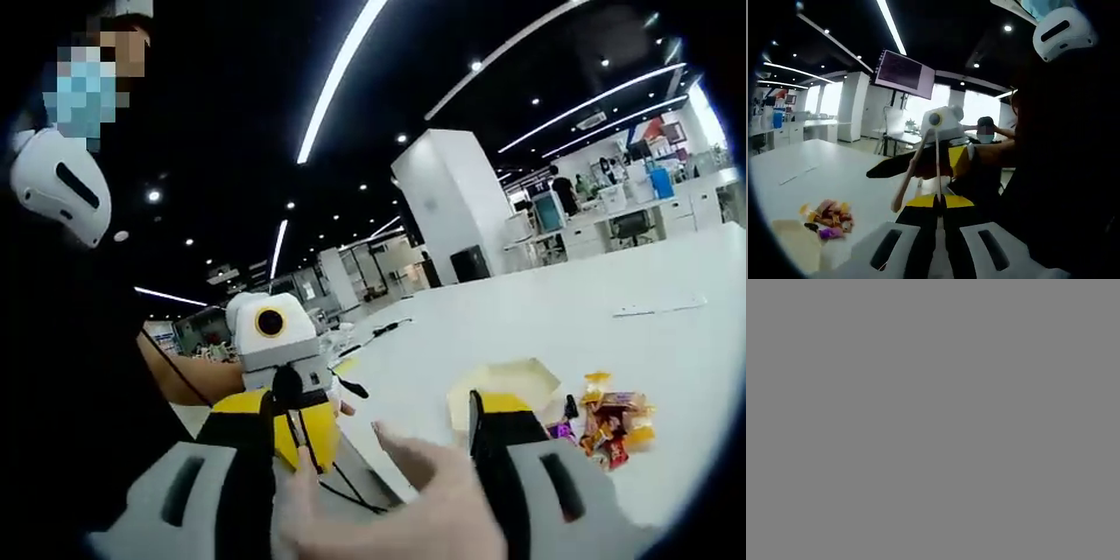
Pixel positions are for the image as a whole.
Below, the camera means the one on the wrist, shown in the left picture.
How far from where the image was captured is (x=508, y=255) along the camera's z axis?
9.492 feet

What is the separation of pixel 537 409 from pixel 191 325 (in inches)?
286.69

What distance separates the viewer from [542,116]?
118.60 inches

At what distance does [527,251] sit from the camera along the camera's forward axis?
113.63 inches

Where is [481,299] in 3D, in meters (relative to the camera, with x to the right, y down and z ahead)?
(0.507, 0.064, 1.050)

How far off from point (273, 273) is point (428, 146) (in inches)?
177.90

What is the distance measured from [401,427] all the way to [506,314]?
54.0cm

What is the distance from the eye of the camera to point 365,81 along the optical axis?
5.945 ft

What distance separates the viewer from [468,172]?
2.85 meters

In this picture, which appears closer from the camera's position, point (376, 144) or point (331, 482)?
point (331, 482)

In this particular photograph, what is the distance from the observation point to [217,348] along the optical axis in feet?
18.24

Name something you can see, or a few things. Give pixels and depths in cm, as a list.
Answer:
- pale hexagonal container [513, 383]: 38.3 cm

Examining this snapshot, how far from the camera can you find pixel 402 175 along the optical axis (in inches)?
135.85

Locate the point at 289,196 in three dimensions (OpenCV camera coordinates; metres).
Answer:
(-1.301, -1.429, 3.641)

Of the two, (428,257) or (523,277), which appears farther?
(428,257)

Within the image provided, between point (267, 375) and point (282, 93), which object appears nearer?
point (267, 375)

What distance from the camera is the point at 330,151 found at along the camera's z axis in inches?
113.37

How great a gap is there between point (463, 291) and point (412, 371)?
855mm
